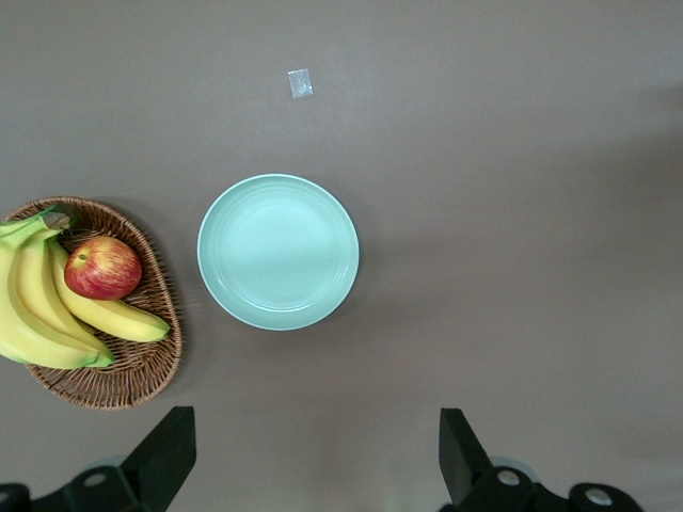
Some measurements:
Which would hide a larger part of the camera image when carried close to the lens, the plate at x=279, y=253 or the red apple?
The plate
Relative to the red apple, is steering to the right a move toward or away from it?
Away from
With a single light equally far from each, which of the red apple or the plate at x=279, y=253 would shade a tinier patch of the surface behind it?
The red apple
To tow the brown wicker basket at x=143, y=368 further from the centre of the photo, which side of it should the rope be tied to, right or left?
Left
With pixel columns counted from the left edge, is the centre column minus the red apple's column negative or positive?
Positive
